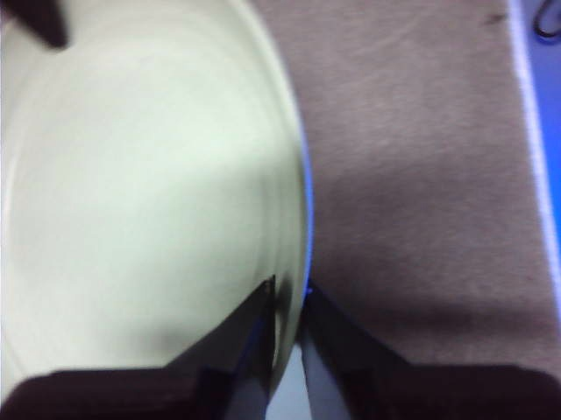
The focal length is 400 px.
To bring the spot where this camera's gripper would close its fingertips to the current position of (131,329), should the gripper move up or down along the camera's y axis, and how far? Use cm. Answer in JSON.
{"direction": "down", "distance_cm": 2.2}

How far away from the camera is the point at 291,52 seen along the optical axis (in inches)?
11.16

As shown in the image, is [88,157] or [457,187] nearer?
[88,157]

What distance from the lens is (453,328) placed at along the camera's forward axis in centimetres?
20.4

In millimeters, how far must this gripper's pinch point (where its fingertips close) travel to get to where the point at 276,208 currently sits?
32

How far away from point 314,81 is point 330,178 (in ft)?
0.22

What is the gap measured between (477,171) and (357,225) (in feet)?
0.24

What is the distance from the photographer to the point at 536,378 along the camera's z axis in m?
0.06

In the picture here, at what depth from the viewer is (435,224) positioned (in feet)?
0.70

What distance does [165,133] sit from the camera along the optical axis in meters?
0.16

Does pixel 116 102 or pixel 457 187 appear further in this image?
pixel 457 187

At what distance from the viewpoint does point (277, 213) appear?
0.15m

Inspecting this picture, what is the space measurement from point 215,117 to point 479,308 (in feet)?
0.51

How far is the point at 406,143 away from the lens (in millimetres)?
226

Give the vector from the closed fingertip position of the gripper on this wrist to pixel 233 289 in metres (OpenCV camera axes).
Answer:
(-0.020, 0.003, 0.018)

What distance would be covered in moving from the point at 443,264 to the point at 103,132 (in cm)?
17.7

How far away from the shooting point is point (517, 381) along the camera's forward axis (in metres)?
0.05

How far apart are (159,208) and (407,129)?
0.468ft

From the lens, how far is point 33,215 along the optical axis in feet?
0.62

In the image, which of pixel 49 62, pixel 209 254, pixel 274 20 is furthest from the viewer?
pixel 274 20

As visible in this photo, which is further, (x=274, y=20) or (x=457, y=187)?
(x=274, y=20)

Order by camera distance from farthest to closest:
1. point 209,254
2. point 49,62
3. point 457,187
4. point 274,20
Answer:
point 274,20, point 457,187, point 49,62, point 209,254

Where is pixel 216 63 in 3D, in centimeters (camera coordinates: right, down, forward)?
(-2.8, -5.7, 15.6)

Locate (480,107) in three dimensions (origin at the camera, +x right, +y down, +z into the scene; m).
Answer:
(0.099, -0.053, 0.204)

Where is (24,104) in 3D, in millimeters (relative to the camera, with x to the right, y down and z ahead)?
(-122, -49, 186)

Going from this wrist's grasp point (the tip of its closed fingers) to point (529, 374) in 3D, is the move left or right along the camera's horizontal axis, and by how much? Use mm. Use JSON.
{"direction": "right", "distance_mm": 34}

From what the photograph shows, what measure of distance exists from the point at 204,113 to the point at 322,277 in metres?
0.14
